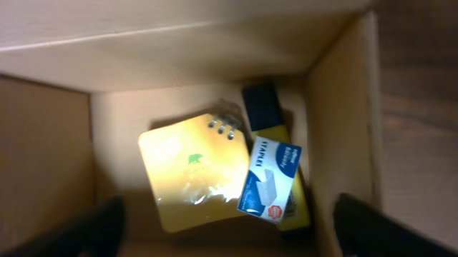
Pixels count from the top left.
Project the fingertip-to-box near [275, 155] vector onto the approach axis: how long is it? Roughly is fine.

6 cm

Sideways distance, fingertips to the box near [275, 155]? Roughly is fine.

Right 3 cm

Along the line the hand is pointing, how far ahead of the fingertips does the yellow spiral-bound notepad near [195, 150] lie? Roughly is fine.

8 cm

State whether the yellow spiral-bound notepad appears left or right of the gripper.

Left

